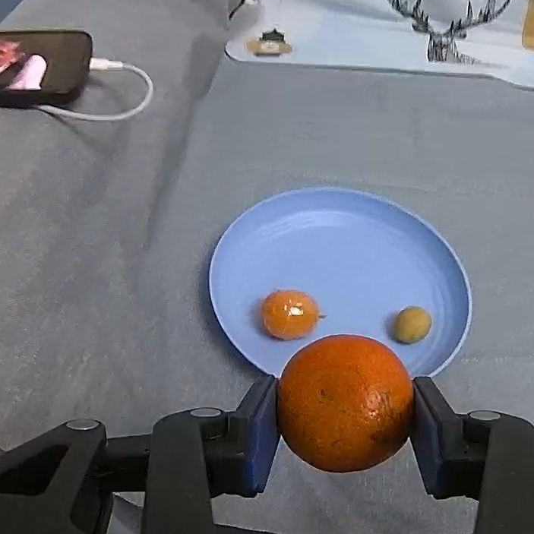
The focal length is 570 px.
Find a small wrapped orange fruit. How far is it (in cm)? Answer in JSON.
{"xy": [290, 315], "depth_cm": 38.7}
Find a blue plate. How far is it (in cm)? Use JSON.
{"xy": [334, 232], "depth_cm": 47.5}
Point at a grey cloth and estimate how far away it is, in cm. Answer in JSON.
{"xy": [516, 125], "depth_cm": 64.3}
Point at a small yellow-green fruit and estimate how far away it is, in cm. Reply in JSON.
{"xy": [412, 324], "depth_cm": 41.0}
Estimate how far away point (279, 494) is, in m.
0.334
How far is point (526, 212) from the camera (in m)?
0.548
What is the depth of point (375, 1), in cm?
72.5
